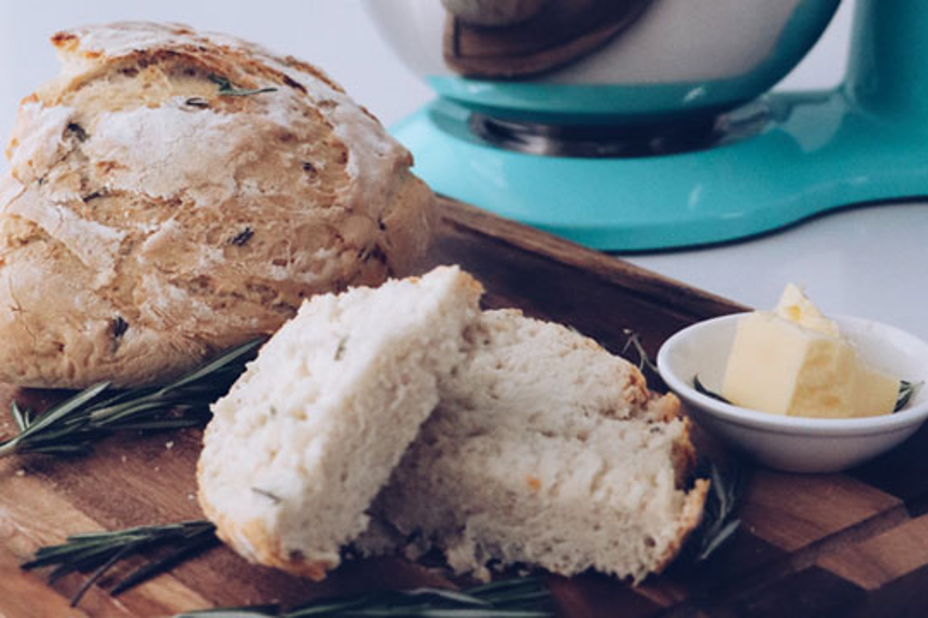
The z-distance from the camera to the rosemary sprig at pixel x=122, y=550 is 57.1 cm.
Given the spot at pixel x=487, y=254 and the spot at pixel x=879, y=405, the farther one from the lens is the spot at pixel x=487, y=254.
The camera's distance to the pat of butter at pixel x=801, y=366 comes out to 58.9 cm.
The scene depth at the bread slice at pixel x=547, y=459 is 57.4 cm.
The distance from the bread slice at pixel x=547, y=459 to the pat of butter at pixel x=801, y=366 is 8.0 cm.
